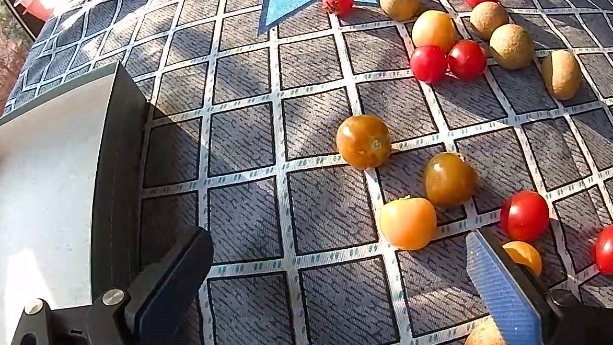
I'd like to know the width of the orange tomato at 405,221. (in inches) Around 0.9 inches across.
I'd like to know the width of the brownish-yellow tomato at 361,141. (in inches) Around 0.9 inches across.
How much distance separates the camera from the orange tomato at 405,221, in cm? Close to 11.3 centimetres.
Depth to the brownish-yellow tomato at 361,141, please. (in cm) Close to 13.0 centimetres.
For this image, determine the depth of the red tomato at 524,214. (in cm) The red tomato at 524,214 sits about 10.9 centimetres away.
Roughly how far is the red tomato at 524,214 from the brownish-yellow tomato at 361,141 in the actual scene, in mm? Best guess: 73 millimetres.
